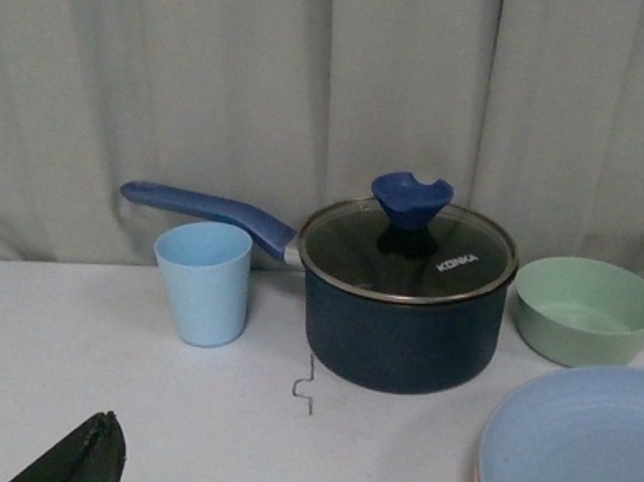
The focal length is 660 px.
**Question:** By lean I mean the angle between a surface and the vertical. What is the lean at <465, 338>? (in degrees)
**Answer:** 4 deg

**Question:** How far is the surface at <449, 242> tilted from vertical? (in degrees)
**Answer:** 89 deg

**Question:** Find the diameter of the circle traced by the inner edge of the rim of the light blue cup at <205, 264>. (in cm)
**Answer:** 7 cm

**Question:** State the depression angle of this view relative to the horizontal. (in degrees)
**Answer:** 27 deg

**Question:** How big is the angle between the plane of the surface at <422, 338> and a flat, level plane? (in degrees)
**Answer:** 84 deg

